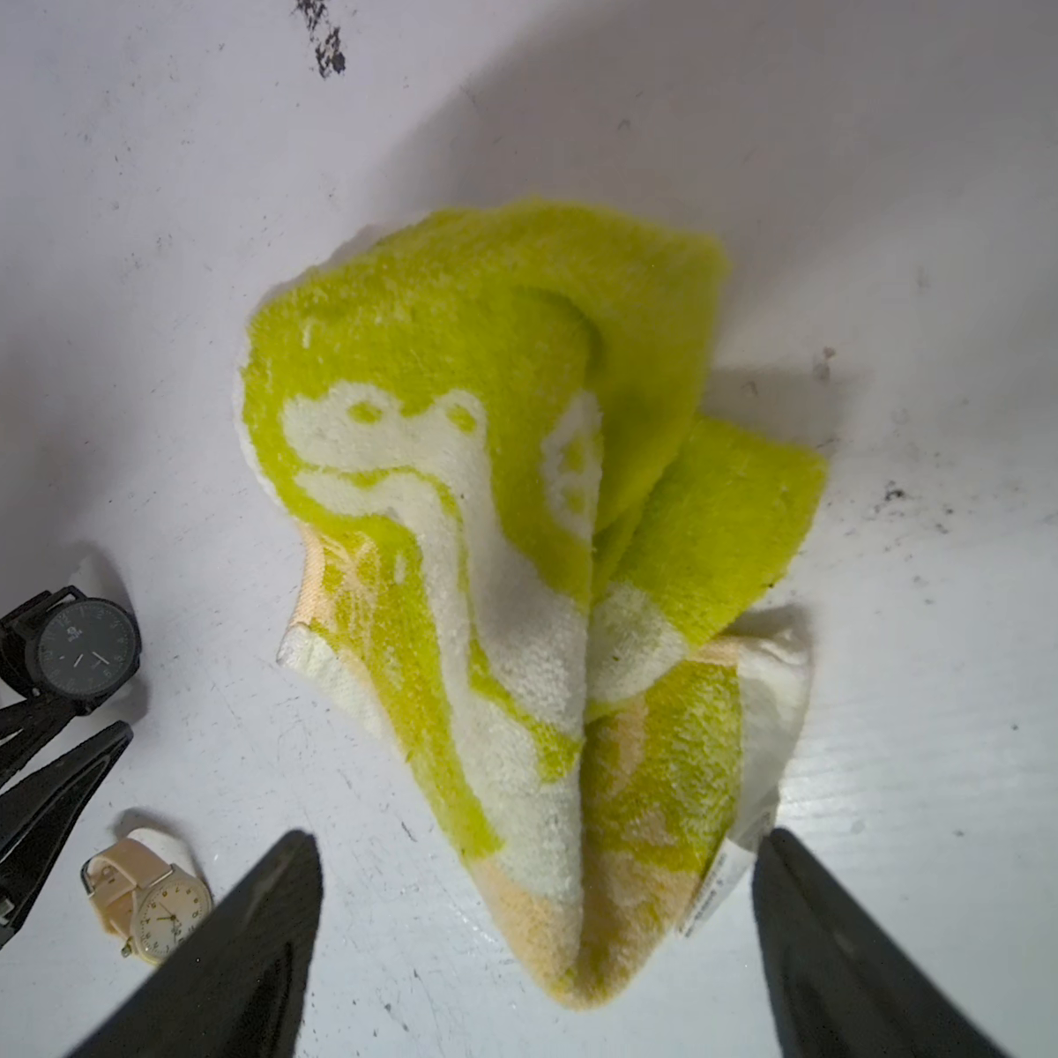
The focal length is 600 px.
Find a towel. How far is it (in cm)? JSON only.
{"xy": [545, 526], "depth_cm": 11.0}
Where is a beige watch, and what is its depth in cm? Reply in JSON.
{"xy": [151, 901], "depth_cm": 26.6}
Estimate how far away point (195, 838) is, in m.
0.282
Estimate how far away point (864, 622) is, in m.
0.153
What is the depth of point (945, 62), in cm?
12.9
